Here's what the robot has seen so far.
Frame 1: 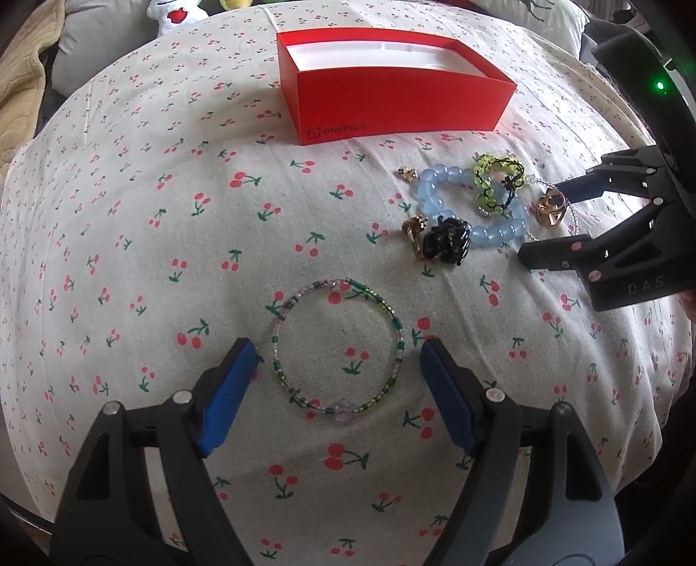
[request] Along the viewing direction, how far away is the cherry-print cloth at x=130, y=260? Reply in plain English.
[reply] From the lens, the cherry-print cloth at x=130, y=260 is about 0.124 meters away.
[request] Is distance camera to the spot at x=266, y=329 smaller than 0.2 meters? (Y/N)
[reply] Y
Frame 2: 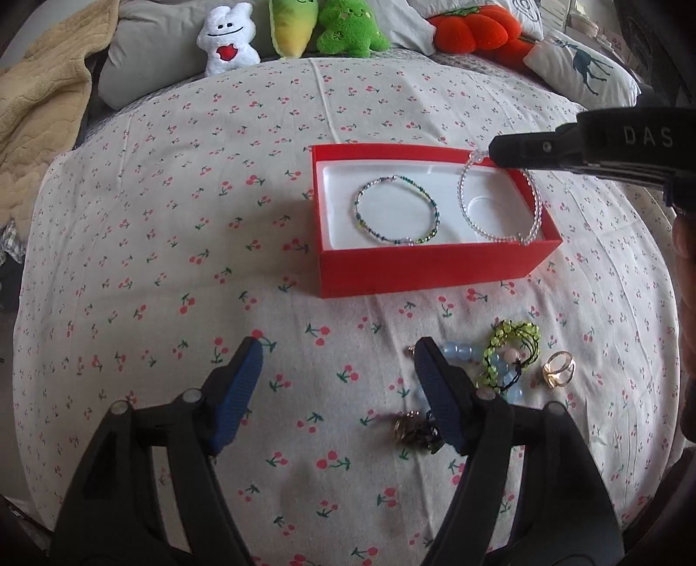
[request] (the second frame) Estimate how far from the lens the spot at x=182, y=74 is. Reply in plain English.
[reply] The distance between the lens and the spot at x=182, y=74 is 0.409 meters.
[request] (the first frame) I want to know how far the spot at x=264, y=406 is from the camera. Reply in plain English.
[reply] The range from the camera to the spot at x=264, y=406 is 0.101 meters.
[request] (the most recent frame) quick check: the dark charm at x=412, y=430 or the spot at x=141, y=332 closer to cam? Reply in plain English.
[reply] Of the dark charm at x=412, y=430 and the spot at x=141, y=332, the camera is closer to the dark charm at x=412, y=430.
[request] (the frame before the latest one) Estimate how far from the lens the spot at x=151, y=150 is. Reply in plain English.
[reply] From the lens, the spot at x=151, y=150 is about 0.165 meters away.
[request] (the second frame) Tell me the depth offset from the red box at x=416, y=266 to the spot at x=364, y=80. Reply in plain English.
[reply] Relative to the red box at x=416, y=266, the spot at x=364, y=80 is further back by 0.151 meters.
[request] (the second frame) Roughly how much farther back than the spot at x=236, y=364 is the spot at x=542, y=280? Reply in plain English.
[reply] Measured from the camera, the spot at x=542, y=280 sits behind the spot at x=236, y=364 by 0.093 meters.
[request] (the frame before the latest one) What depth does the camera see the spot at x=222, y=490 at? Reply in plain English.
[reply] The camera is separated from the spot at x=222, y=490 by 0.081 meters.
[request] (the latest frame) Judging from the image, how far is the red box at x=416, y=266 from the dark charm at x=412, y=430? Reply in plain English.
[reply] Straight-line distance, the red box at x=416, y=266 to the dark charm at x=412, y=430: 0.095 meters.
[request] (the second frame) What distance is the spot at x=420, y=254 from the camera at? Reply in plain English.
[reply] The z-distance from the camera to the spot at x=420, y=254 is 0.139 meters.
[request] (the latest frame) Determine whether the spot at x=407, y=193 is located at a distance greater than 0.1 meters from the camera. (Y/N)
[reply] Y
